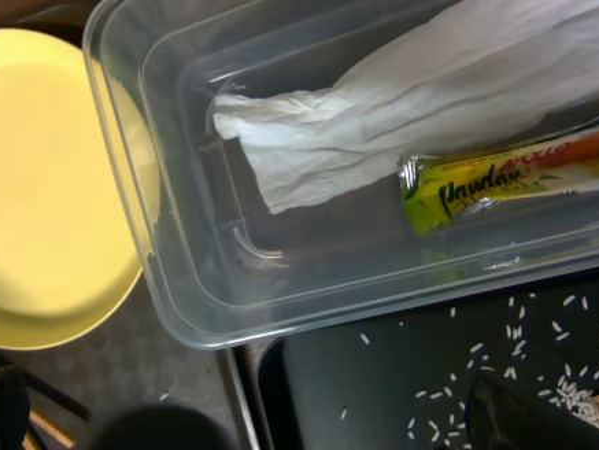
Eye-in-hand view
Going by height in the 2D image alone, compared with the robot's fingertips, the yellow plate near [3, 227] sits higher.
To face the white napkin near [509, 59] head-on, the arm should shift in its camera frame up.
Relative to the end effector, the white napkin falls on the right.
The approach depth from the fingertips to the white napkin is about 16 centimetres.
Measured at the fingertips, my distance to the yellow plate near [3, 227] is 24 centimetres.
